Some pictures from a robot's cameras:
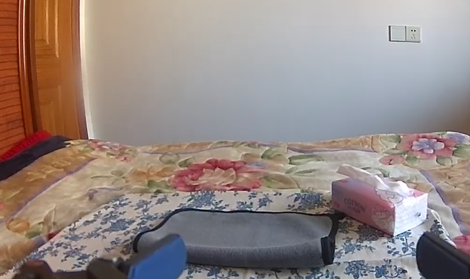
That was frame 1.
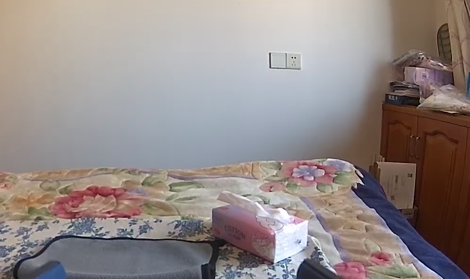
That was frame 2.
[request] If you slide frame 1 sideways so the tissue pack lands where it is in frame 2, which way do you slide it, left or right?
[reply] Left
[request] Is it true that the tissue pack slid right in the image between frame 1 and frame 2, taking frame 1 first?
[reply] No
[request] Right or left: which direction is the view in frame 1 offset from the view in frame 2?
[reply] Left
